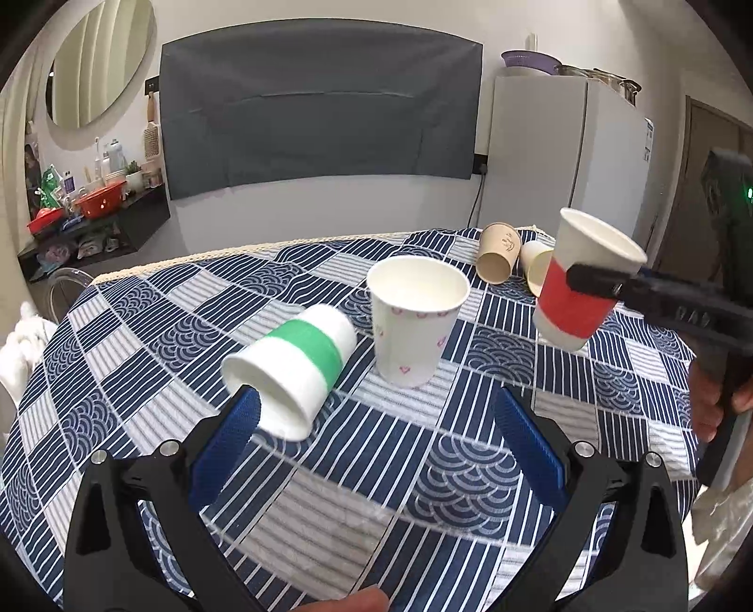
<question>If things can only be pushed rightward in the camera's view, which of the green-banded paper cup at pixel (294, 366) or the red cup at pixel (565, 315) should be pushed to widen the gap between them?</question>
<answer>the red cup</answer>
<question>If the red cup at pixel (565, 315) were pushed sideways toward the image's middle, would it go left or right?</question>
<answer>left</answer>
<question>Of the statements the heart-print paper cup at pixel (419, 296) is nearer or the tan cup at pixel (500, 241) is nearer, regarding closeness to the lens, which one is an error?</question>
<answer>the tan cup is nearer</answer>
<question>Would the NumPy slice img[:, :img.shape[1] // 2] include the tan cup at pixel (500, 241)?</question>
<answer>no</answer>
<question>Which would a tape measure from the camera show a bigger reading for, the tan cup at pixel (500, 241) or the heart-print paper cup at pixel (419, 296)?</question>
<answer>the tan cup</answer>
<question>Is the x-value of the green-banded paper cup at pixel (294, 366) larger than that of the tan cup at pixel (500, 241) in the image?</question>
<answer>no</answer>
